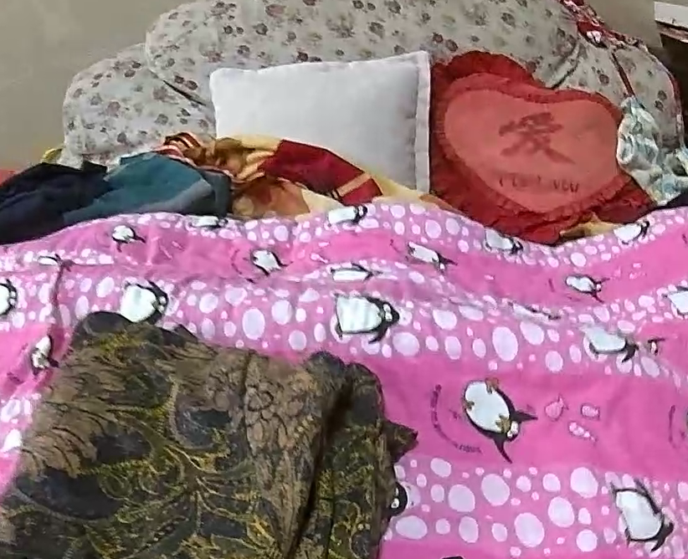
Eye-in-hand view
the spot at (361, 20)/the spot at (267, 412) farther from lens ... The spot at (361, 20).
range offset the spot at (105, 299) behind the spot at (541, 362) ... 8 cm.
the spot at (147, 273) to the spot at (141, 389) straight line ... 16 cm.
the spot at (141, 389) or the spot at (324, 310) farther away ... The spot at (324, 310).
